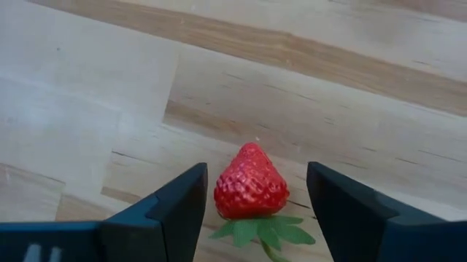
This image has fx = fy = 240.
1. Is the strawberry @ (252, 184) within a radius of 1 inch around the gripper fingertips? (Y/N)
Y.
